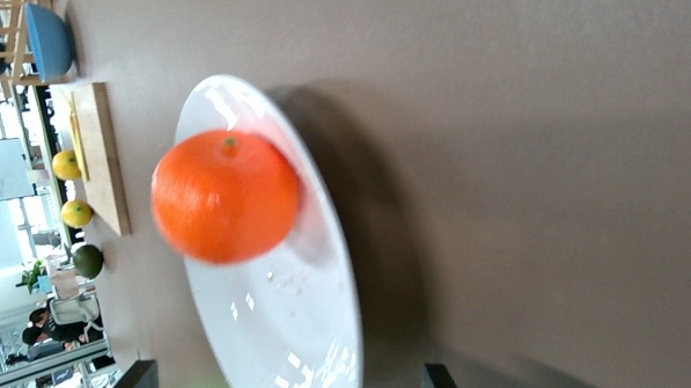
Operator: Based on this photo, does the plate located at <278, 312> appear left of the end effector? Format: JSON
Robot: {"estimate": true}
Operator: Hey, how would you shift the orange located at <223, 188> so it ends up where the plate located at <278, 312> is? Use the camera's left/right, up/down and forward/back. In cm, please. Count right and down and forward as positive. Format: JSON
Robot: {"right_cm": 1.7, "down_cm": 7.4, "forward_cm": 7.9}
